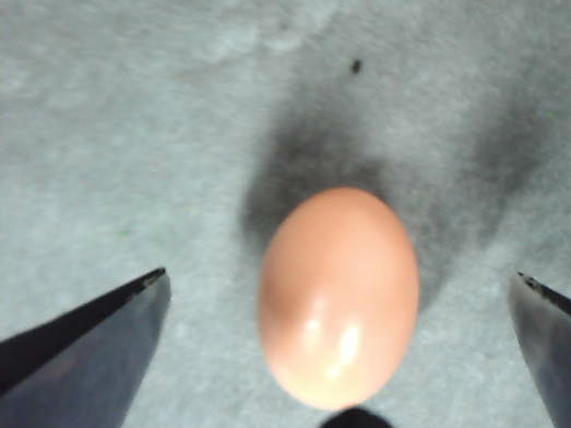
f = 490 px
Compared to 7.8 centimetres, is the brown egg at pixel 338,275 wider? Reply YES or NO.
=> NO
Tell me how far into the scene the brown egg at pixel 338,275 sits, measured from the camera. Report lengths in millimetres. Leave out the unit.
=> 117
